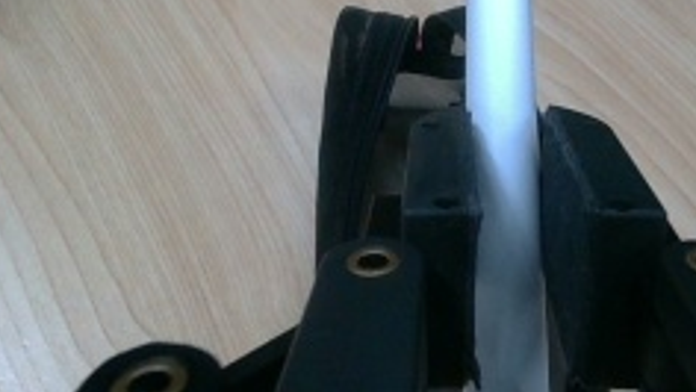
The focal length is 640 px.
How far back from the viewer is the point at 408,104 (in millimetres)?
283

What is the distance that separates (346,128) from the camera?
0.20m

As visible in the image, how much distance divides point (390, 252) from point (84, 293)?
0.639 feet

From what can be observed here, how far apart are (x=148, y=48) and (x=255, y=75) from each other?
0.164ft

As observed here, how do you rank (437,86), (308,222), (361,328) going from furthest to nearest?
(437,86) > (308,222) > (361,328)

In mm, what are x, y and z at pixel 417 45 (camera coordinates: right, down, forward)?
(28, -60, 249)

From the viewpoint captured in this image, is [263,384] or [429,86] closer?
[263,384]

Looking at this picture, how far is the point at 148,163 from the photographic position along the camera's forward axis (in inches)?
10.65

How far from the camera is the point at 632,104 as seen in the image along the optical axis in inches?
11.33

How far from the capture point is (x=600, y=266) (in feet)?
0.24

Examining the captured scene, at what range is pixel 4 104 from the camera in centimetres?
28.4

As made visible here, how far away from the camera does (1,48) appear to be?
29.9cm

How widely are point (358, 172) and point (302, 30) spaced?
5.41 inches

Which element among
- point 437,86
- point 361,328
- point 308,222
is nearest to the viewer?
point 361,328

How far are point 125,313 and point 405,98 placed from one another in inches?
5.48

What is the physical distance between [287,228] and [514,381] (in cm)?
17.0

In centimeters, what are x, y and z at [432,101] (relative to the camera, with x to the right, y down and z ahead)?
(3.8, -4.2, 28.4)

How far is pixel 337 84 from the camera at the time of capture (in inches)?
8.53

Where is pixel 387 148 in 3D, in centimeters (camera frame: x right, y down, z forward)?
(1.7, -2.0, 27.1)

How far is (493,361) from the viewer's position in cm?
9.4

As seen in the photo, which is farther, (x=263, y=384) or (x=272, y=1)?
(x=272, y=1)

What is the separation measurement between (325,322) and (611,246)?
0.113 feet

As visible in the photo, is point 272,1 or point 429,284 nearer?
point 429,284
